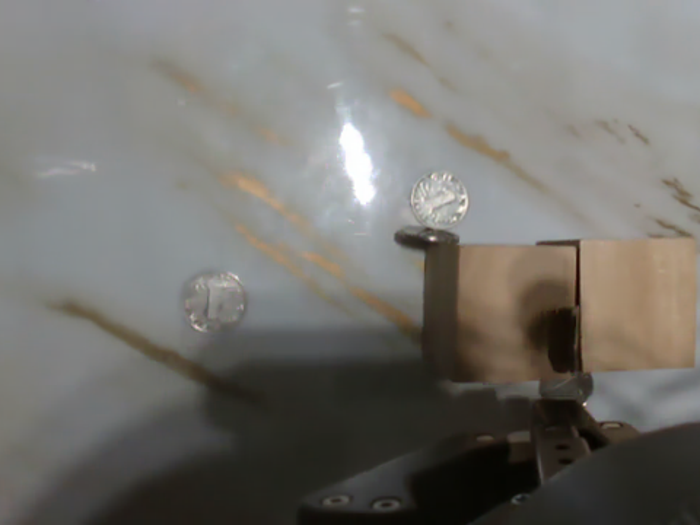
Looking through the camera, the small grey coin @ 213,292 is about 10 inches away.
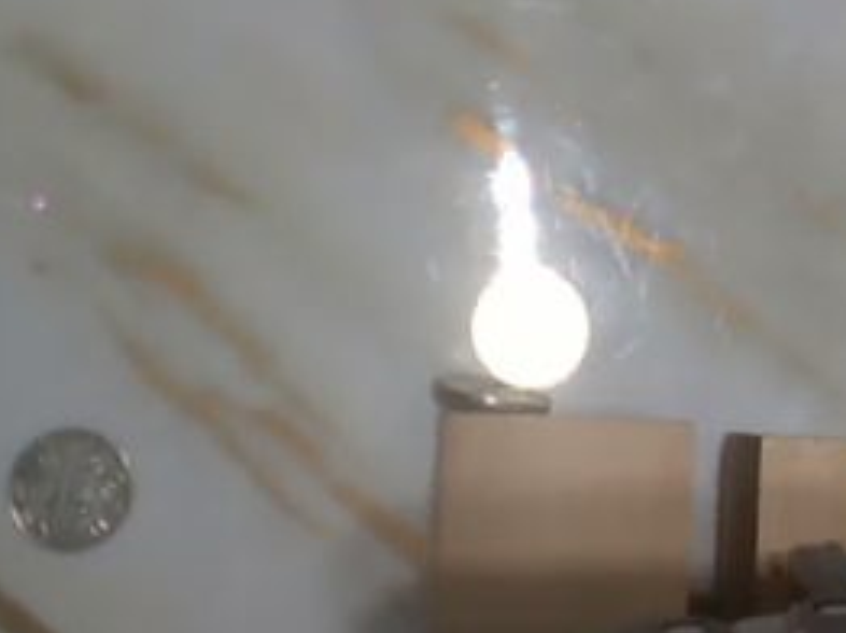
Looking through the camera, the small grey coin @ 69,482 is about 12 inches away.
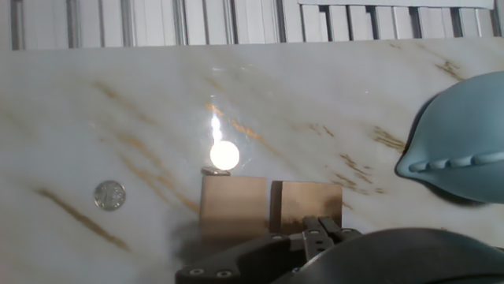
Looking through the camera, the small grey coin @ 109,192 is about 12 inches away.
